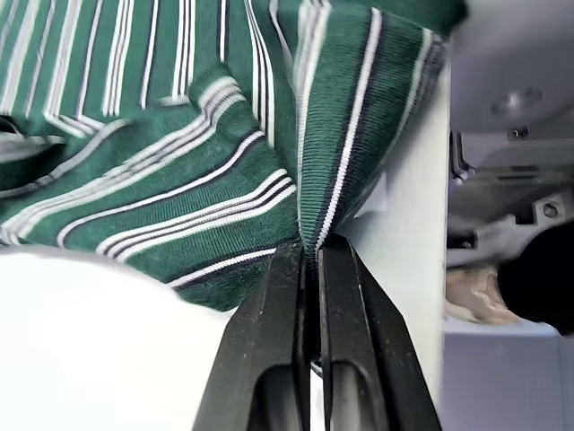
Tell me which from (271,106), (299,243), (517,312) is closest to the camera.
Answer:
(299,243)

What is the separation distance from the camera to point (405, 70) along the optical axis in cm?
9.1

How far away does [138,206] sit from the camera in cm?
13.1

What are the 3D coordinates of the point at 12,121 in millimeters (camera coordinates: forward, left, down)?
(163, 175, -67)

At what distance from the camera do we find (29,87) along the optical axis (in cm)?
16.8

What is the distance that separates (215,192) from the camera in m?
0.119

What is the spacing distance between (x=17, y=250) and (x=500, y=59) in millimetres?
273

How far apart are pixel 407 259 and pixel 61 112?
8.23 inches

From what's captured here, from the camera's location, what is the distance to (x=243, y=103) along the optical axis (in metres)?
0.122

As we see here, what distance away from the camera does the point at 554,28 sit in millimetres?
107

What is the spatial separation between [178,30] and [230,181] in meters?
0.100

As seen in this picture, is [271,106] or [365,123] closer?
[365,123]

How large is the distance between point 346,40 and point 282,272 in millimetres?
77

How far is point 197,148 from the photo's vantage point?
0.125m

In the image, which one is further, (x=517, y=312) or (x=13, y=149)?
(x=517, y=312)

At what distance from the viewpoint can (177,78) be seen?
0.463 ft

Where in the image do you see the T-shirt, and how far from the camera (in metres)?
(224,171), 0.119 metres

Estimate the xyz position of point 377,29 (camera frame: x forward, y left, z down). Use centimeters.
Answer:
(8.8, -2.6, -6.5)
